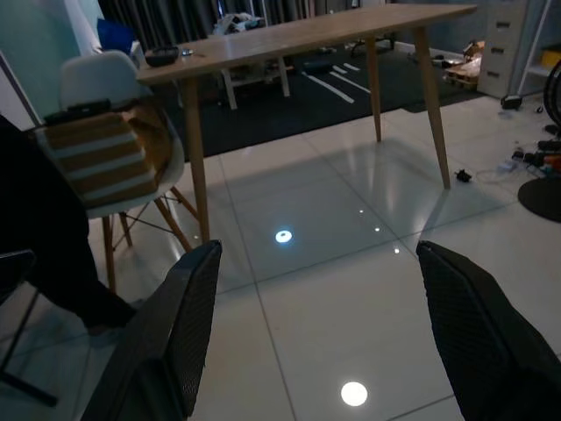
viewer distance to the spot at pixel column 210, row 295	9.7 cm
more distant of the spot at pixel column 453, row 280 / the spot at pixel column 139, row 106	the spot at pixel column 139, row 106
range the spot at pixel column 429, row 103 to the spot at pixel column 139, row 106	108.4 cm
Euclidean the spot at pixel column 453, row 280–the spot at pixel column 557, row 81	150.0 cm
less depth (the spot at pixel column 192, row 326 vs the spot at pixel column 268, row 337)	the spot at pixel column 192, row 326
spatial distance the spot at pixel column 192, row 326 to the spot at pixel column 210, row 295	1.7 cm
